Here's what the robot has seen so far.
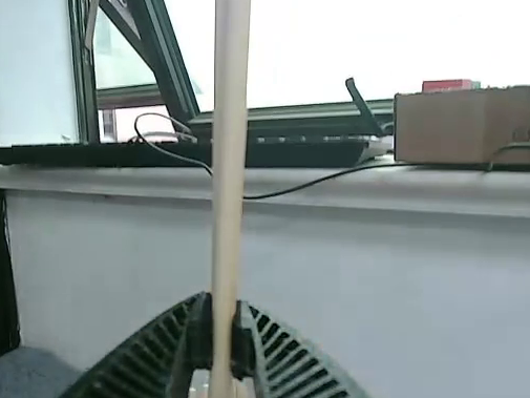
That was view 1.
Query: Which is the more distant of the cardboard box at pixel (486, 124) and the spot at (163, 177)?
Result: the spot at (163, 177)
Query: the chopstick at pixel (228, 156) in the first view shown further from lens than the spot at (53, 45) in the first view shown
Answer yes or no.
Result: no
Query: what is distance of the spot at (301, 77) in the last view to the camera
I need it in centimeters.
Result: ~78.3 centimeters
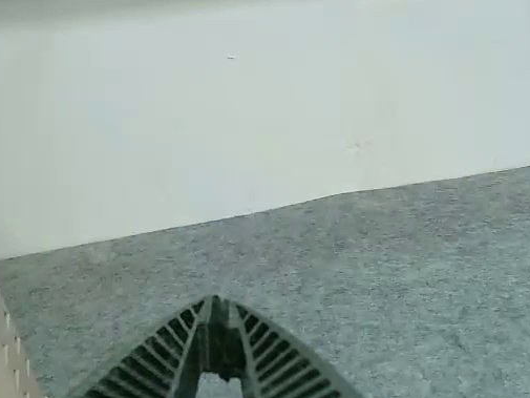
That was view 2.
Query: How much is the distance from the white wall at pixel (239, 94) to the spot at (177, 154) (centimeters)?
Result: ~8.3 centimeters
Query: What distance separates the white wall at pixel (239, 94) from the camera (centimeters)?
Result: ~44.6 centimeters
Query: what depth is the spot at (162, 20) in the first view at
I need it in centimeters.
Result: ~85.7 centimeters
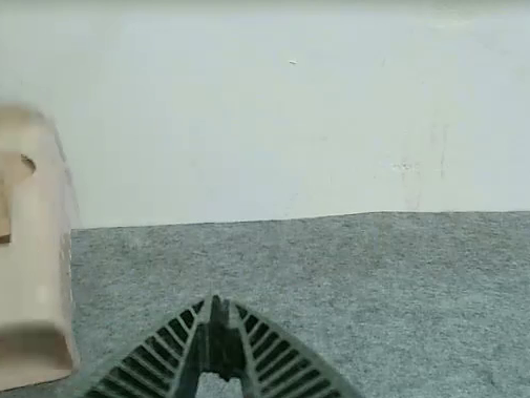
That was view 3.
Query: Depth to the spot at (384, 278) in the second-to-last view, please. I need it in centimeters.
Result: ~36.7 centimeters
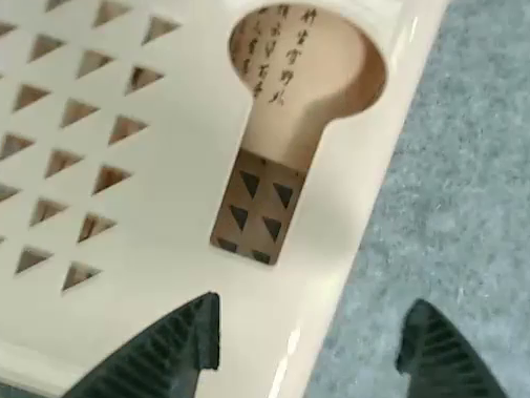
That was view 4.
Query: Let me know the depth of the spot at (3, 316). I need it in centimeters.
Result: ~17.6 centimeters
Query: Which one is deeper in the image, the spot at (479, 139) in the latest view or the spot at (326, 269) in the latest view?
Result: the spot at (479, 139) in the latest view
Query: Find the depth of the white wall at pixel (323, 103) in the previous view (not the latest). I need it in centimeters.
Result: ~45.1 centimeters
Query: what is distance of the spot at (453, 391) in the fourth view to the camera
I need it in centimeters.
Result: ~9.1 centimeters
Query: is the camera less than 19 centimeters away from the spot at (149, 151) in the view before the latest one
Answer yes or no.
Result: no
